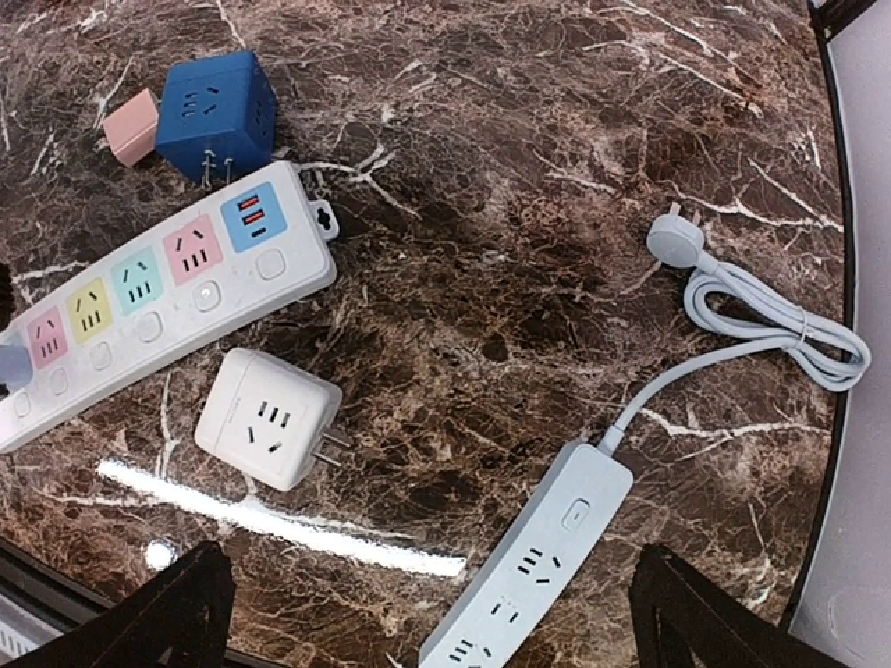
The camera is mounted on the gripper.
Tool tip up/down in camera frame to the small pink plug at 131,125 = up
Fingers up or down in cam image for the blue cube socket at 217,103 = up
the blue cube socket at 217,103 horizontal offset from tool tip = 4.8 inches left
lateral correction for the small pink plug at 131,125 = left
